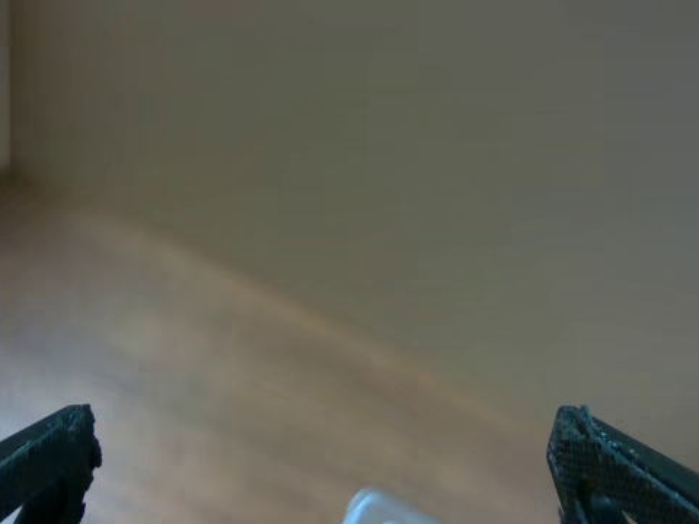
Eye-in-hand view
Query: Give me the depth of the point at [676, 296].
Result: Estimated at 57.0 cm.
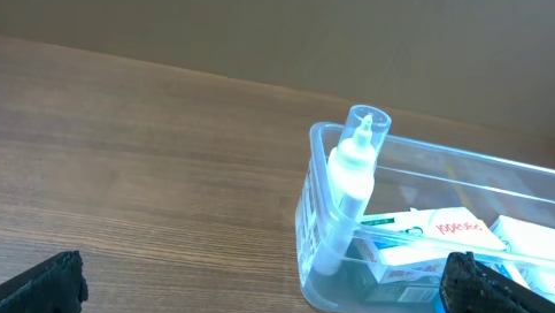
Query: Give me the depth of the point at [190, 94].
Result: Estimated at 52.4 cm.
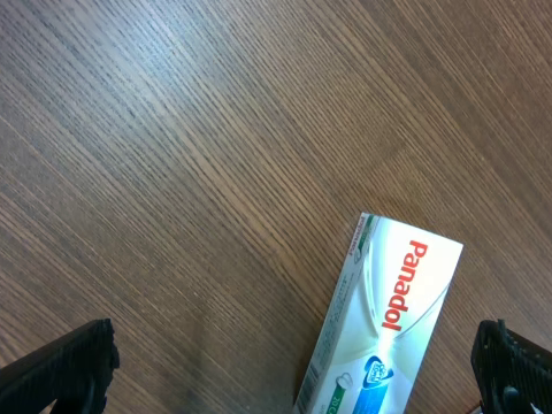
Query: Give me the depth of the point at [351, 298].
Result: Estimated at 18.7 cm.
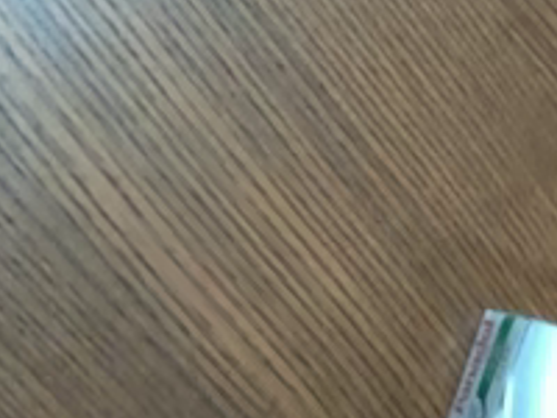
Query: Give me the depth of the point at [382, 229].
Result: Estimated at 20.3 cm.
